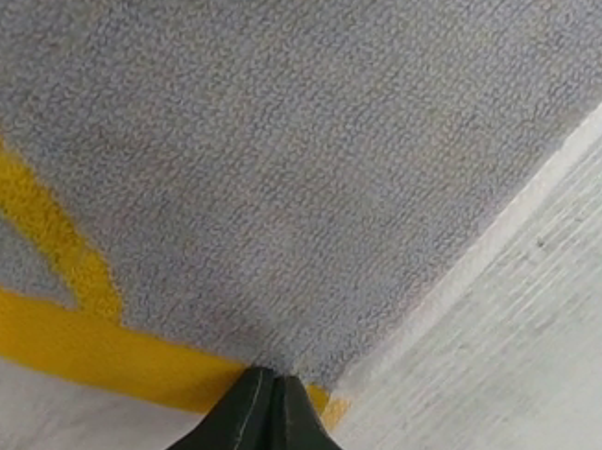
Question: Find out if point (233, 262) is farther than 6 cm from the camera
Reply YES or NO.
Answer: YES

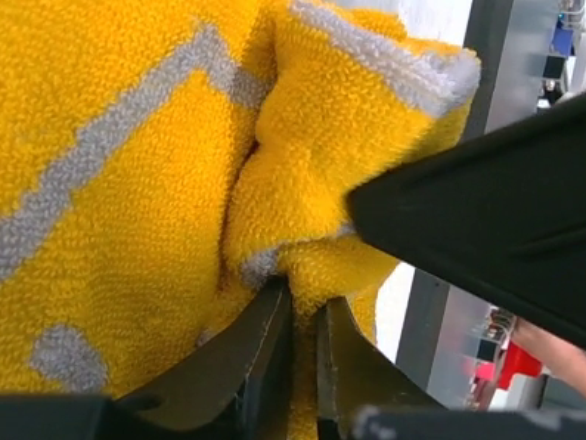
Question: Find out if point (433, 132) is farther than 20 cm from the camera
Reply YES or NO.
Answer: NO

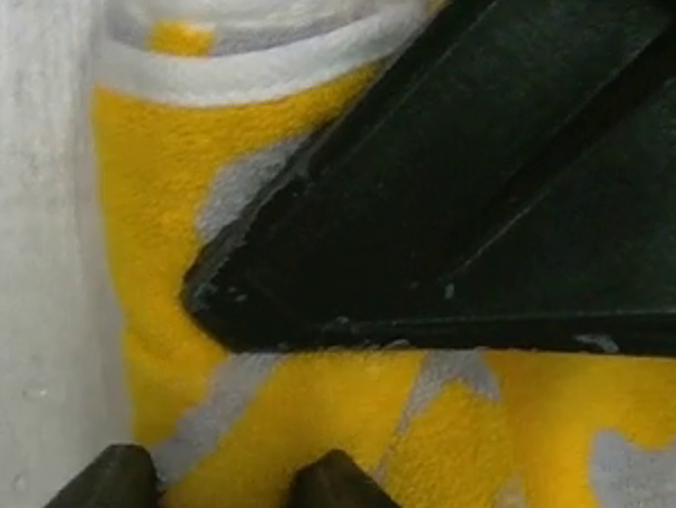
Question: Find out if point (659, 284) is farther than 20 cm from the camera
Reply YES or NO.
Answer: NO

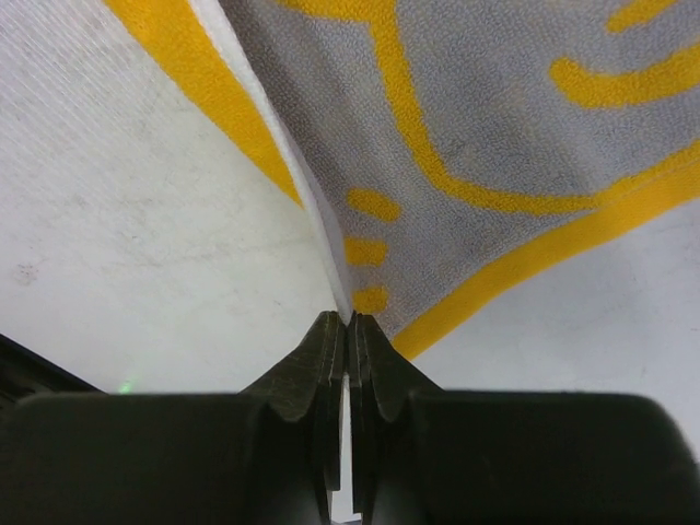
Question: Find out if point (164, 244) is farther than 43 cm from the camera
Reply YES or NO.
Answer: NO

